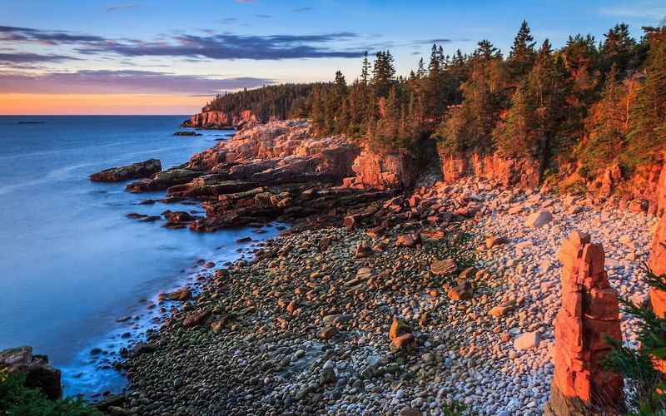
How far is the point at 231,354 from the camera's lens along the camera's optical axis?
1678cm

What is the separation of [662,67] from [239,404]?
28.5 m

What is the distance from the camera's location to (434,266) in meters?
21.1

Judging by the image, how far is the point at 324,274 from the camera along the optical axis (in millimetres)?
22938

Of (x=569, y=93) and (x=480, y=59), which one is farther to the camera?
(x=480, y=59)

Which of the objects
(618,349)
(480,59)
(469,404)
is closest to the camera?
(618,349)

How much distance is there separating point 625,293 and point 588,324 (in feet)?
27.4

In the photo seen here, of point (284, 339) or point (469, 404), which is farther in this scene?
point (284, 339)

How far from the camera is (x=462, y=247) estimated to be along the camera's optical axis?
23.9m

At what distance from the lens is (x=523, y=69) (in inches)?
1612

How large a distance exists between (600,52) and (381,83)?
29.0 metres

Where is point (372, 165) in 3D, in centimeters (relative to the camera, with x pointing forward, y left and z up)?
(4356, -406, 432)

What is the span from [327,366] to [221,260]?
54.1 feet

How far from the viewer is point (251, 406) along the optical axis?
13633 millimetres

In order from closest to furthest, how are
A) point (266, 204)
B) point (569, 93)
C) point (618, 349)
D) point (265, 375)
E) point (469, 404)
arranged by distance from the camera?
point (618, 349) < point (469, 404) < point (265, 375) < point (569, 93) < point (266, 204)

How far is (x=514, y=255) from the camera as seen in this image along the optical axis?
69.3 ft

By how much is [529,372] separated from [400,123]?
34.2 metres

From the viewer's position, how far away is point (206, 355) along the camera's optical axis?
17.0m

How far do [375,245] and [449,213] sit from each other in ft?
21.9

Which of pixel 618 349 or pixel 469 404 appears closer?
pixel 618 349

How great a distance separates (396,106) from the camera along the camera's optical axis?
167 ft

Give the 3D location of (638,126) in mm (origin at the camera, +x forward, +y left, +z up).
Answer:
(24625, -17727, 4716)

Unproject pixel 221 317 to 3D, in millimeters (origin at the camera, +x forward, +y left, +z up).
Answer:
(19703, 5205, -5089)
